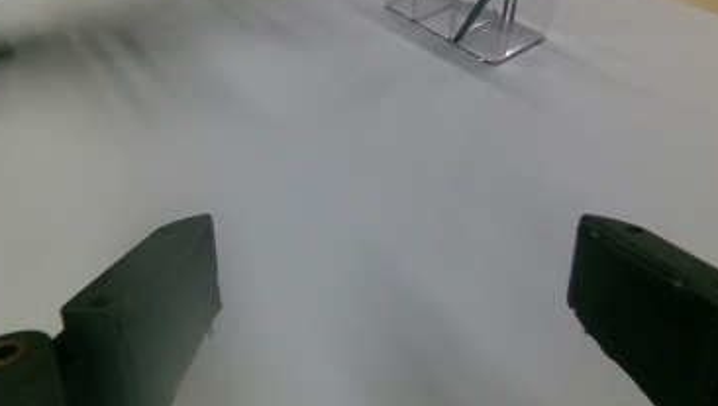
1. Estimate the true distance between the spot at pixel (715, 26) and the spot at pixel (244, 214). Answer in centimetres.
They're about 35 cm apart.
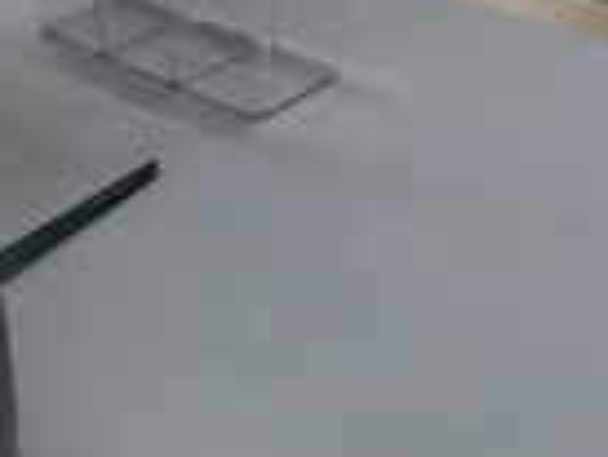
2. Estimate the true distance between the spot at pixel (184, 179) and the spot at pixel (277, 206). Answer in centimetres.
They're about 4 cm apart.
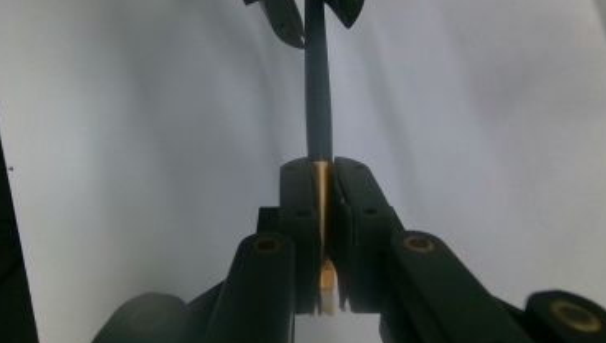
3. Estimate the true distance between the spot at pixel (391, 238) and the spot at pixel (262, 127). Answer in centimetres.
They're about 12 cm apart.
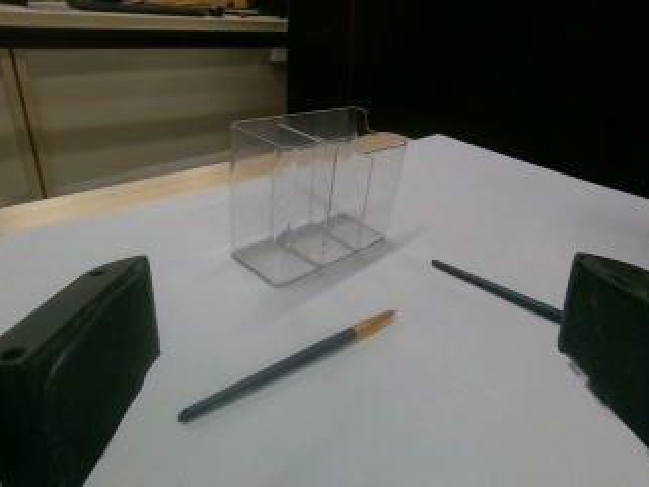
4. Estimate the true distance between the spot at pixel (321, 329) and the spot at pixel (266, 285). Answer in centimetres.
They're about 6 cm apart.
